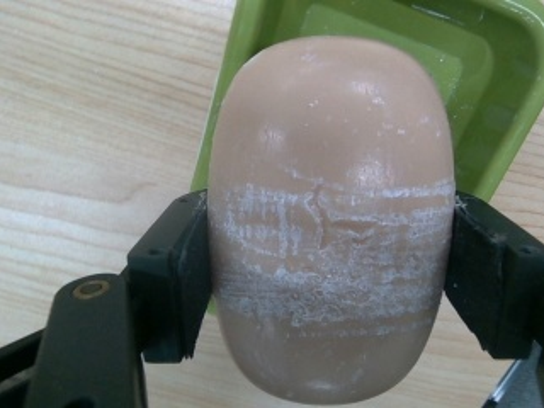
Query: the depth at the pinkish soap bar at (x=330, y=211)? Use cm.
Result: 6.5
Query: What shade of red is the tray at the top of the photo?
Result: It's green, not red.
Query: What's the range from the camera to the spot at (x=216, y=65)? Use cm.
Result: 13.6
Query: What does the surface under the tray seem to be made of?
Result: It seems to be made of light-coloured wood.
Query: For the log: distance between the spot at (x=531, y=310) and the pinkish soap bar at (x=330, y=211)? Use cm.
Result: 4.3
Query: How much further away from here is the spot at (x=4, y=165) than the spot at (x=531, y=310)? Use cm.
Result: 9.5
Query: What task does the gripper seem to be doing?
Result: Gripping a soap-like bar
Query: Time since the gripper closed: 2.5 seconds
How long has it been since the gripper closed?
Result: 2.5 seconds
